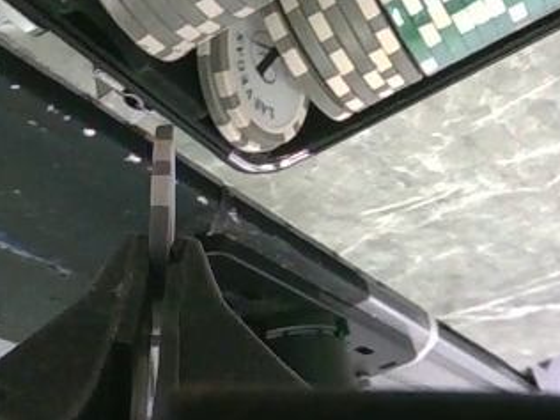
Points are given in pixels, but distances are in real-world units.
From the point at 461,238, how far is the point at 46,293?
18.1cm

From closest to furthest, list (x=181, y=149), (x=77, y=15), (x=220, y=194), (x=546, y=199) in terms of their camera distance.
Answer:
(x=77, y=15)
(x=181, y=149)
(x=220, y=194)
(x=546, y=199)

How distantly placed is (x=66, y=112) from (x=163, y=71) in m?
0.075

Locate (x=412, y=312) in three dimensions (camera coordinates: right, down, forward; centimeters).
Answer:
(6.6, 5.2, 41.2)

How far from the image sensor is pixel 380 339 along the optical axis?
40.9cm

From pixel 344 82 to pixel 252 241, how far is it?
0.501ft

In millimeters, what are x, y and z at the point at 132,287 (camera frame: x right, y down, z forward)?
(-21, 11, 108)

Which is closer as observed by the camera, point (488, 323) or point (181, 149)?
point (181, 149)

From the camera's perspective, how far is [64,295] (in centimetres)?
30.5

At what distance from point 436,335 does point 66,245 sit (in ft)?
0.801

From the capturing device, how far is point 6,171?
23.5 cm

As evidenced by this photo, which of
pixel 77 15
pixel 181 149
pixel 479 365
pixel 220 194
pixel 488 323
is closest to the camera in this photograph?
pixel 77 15

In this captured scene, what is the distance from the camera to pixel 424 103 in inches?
10.21

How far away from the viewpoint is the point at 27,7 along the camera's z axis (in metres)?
0.140

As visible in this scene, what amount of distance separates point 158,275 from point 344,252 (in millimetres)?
227

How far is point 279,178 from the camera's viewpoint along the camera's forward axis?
278mm

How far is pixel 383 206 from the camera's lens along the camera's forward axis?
0.312 meters

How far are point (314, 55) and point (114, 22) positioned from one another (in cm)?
4.2

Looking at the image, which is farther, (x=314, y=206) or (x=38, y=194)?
(x=314, y=206)

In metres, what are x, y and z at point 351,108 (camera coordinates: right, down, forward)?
(0.015, -0.023, 0.172)

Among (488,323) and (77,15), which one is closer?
(77,15)

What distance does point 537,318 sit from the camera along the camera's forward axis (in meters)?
0.467

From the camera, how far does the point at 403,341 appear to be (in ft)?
1.390
